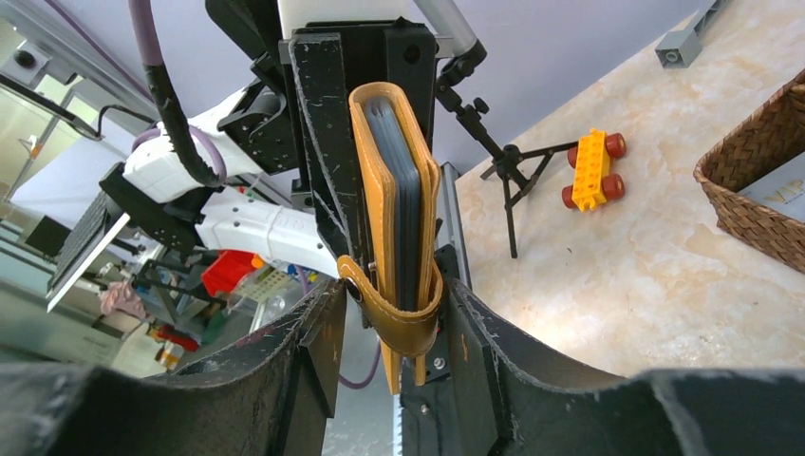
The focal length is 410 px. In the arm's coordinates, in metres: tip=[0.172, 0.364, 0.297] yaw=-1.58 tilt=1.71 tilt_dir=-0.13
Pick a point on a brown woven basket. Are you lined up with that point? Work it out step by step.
Brown woven basket: at (764, 142)
Going straight down, the gripper lands at: (391, 287)
Gap right in the picture: about 0.200 m
Gap up in the picture: about 0.197 m
Picture right, in the arm's axes = (cos(yaw), sin(yaw)) = (cos(-1.58), sin(-1.58)) = (-0.009, -1.000)
Picture up, in the arm's axes = (-sin(yaw), cos(yaw)) = (1.000, -0.009)
Move = gap right * picture right + gap up * picture up = 0.200 * (-0.009, -1.000) + 0.197 * (1.000, -0.009) = (0.195, -0.202) m
Target = tip + move = (0.172, 0.364) + (0.195, -0.202) = (0.367, 0.162) m
Length of the move = sqrt(0.195^2 + (-0.202)^2) = 0.281 m
Lined up (within 0.02 m)? 0.281 >= 0.02, so no
